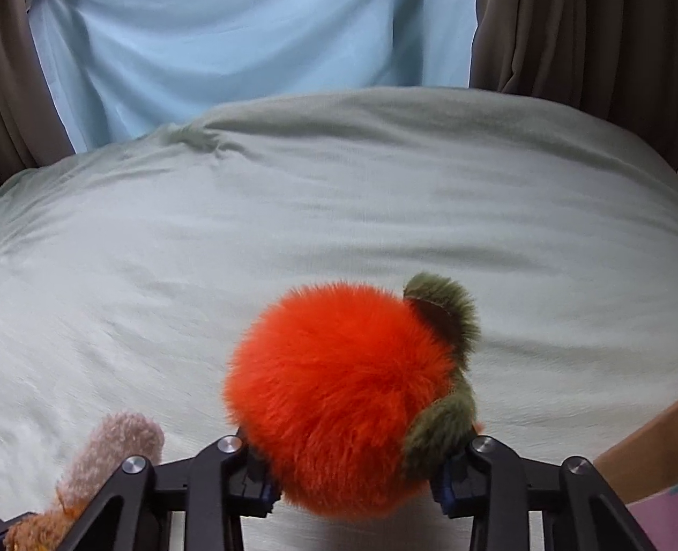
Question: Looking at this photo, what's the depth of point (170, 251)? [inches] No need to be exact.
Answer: Around 10 in.

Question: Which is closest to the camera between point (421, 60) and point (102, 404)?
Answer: Point (102, 404), by the look of it.

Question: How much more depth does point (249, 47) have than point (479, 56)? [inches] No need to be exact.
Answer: Just about 6 in.

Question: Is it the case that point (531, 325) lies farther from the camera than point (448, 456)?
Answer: Yes.

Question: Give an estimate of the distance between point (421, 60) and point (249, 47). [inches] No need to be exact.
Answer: Roughly 16 in.

